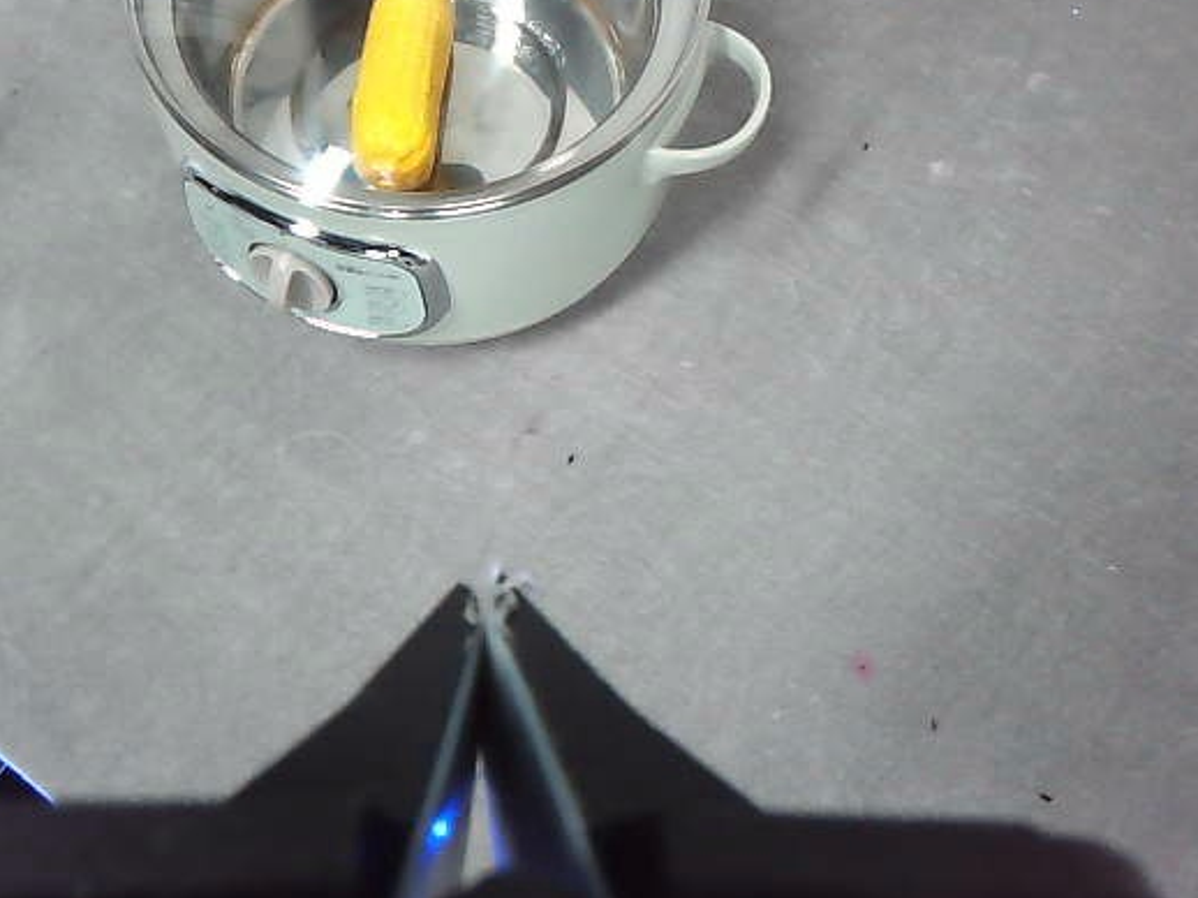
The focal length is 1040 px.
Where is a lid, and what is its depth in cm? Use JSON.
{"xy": [581, 15], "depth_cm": 49.1}
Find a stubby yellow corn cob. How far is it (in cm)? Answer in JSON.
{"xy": [412, 21], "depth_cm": 46.9}
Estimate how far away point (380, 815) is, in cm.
6.3
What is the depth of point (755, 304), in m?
0.52
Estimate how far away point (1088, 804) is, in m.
0.45
